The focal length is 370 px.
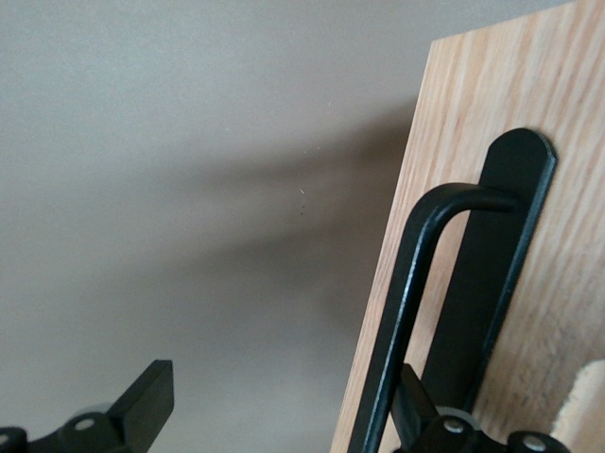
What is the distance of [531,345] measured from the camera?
12.4 centimetres

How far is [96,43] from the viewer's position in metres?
0.29

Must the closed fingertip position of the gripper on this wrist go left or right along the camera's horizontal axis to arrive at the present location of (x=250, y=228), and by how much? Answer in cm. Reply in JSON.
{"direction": "left", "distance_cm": 4.3}

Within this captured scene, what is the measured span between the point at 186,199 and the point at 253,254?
0.09 meters

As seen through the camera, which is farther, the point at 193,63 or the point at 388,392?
the point at 193,63

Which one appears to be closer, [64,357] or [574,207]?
[574,207]

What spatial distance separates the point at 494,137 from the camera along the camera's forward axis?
0.15 m

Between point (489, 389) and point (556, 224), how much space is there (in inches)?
2.59

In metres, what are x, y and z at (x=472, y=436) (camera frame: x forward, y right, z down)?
(0.097, 0.045, 0.055)

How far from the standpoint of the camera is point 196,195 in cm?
34.9

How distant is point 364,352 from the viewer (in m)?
0.23

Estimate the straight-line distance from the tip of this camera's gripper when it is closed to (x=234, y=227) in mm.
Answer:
219

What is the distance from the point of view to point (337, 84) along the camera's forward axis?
34.3 cm

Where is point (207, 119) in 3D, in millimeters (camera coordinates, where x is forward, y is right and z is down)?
(329, -88, -101)

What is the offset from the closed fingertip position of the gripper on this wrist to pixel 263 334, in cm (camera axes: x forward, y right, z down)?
(25.1, -3.5, 6.4)

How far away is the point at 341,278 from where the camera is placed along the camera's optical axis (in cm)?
41.3

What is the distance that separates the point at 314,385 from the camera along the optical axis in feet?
1.50

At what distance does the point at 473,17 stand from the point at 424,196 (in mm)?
321

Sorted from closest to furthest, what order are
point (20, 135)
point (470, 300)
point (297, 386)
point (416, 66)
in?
1. point (470, 300)
2. point (20, 135)
3. point (416, 66)
4. point (297, 386)

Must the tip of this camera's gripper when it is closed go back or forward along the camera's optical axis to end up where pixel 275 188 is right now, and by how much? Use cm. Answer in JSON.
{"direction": "forward", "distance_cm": 19.9}

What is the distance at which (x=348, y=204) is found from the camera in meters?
0.39

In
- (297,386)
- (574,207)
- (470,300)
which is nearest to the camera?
(574,207)

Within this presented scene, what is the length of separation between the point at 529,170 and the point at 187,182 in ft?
0.94

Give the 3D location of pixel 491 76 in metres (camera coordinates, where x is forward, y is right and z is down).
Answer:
(0.154, 0.079, -0.066)

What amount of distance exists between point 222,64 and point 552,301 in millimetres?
302

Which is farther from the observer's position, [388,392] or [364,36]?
[364,36]

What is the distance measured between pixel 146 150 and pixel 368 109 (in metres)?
0.21
